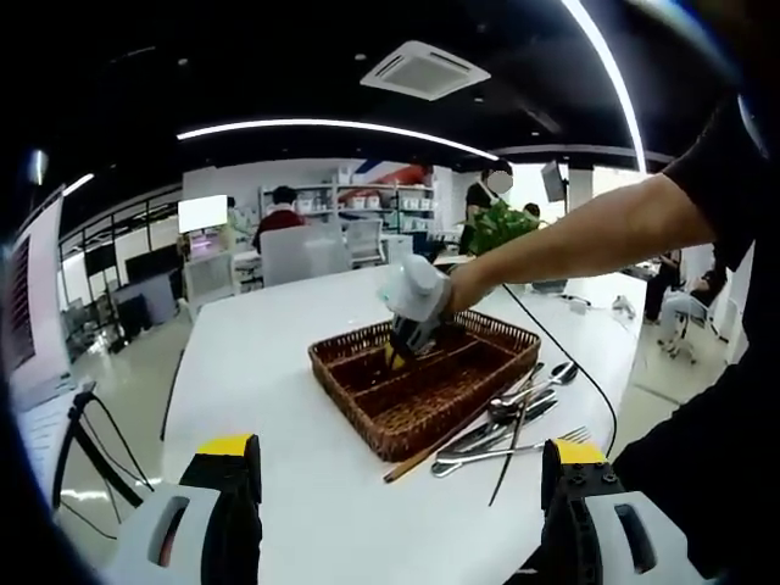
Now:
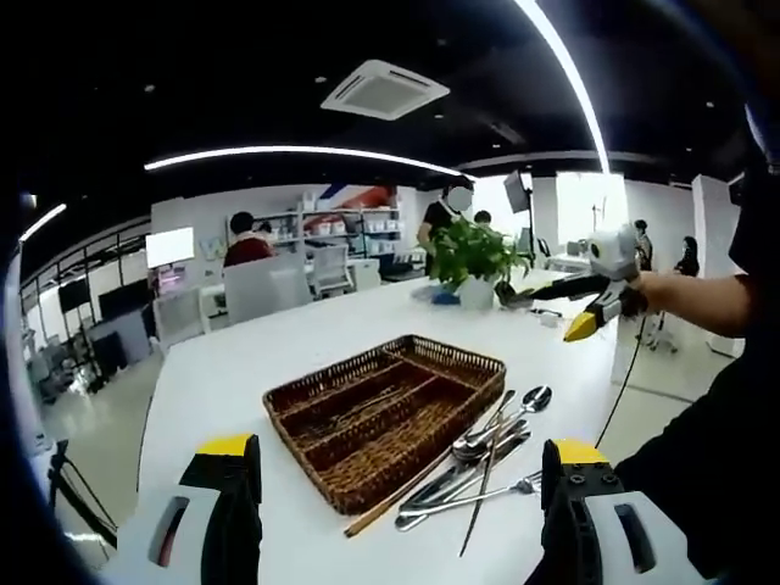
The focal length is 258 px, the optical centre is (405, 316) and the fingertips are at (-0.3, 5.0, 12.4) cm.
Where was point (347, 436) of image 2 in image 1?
[393, 387]
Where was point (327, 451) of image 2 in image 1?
[375, 398]
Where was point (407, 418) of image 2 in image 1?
[447, 378]
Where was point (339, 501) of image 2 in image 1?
[386, 445]
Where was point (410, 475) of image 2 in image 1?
[448, 428]
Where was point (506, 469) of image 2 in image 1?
[534, 430]
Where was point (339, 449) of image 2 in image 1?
[384, 399]
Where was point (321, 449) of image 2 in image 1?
[369, 396]
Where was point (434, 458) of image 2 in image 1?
[471, 413]
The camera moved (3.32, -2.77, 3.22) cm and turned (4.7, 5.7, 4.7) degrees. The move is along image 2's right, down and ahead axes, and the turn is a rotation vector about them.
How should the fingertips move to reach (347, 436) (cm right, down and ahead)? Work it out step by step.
Match in image 1: (393, 387)
Lens distortion: too large to triangulate
Estimated depth ≈ 30.1 cm
Right of the camera ≈ -7.4 cm
Down from the camera ≈ 15.6 cm
Offset = (right, down, depth) - fingertips = (-7.4, 15.6, 30.1) - (-0.3, 5.0, 12.4) = (-7.1, 10.6, 17.7) cm
Would the fingertips close on that exact spot? no
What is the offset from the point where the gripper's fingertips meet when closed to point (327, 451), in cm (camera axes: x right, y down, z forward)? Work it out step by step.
Match in image 1: (375, 398)
Lens distortion: too large to triangulate
Estimated depth ≈ 28.0 cm
Right of the camera ≈ -9.8 cm
Down from the camera ≈ 16.9 cm
Offset = (right, down, depth) - fingertips = (-9.8, 16.9, 28.0) - (-0.3, 5.0, 12.4) = (-9.5, 11.9, 15.6) cm
Would the fingertips close on that exact spot? no
